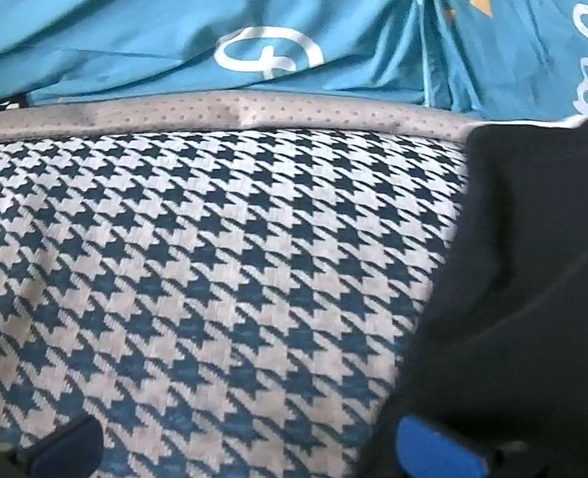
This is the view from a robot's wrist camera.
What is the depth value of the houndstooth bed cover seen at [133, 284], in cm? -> 22.3
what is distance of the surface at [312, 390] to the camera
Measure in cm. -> 19.3
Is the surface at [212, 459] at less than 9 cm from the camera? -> No.
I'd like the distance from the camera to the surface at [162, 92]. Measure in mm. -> 335
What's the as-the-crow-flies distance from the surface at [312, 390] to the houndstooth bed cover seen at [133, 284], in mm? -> 102
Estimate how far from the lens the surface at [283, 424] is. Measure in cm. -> 18.1
